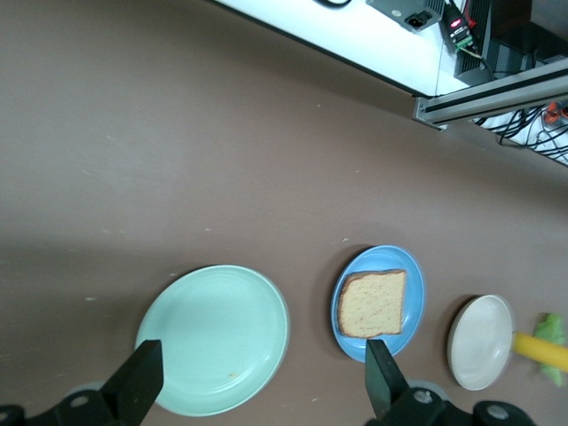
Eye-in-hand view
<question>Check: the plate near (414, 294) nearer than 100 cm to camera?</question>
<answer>yes</answer>
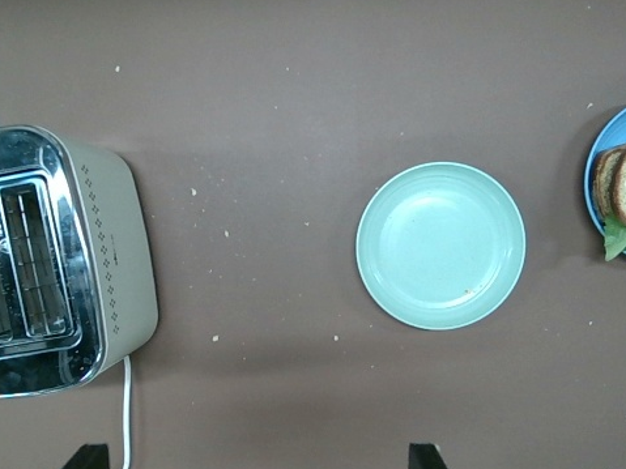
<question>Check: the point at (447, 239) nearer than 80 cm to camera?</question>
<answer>yes</answer>
